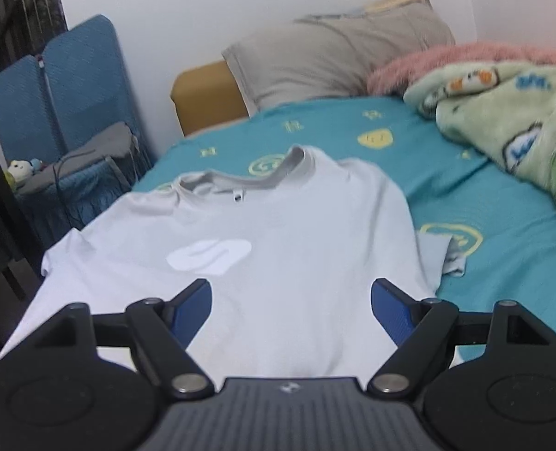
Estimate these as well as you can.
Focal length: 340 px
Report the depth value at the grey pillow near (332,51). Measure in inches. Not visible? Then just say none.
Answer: 33.2 inches
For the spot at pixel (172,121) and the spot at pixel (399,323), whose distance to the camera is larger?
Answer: the spot at pixel (172,121)
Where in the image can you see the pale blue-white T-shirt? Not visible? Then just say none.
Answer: (268,249)
